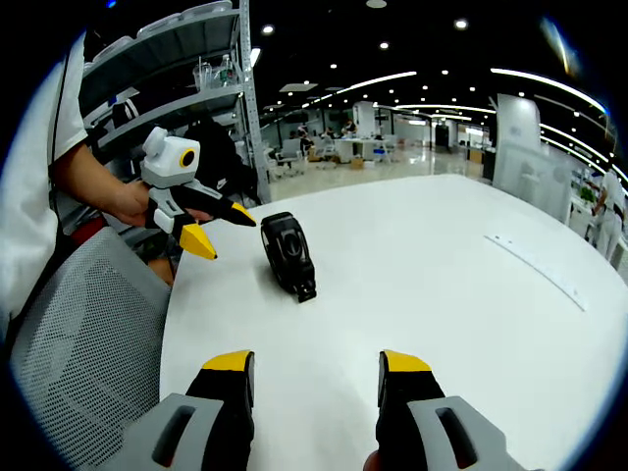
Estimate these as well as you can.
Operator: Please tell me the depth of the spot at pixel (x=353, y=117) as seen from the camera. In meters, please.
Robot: 5.026 m
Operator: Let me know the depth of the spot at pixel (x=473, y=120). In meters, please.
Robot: 3.789 m
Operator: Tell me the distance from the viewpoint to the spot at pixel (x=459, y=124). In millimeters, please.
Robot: 4072 mm
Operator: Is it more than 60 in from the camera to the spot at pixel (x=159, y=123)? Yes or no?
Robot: No
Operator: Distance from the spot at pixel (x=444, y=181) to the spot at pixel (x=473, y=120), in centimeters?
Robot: 610.9 cm
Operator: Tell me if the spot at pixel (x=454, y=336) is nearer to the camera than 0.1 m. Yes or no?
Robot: No
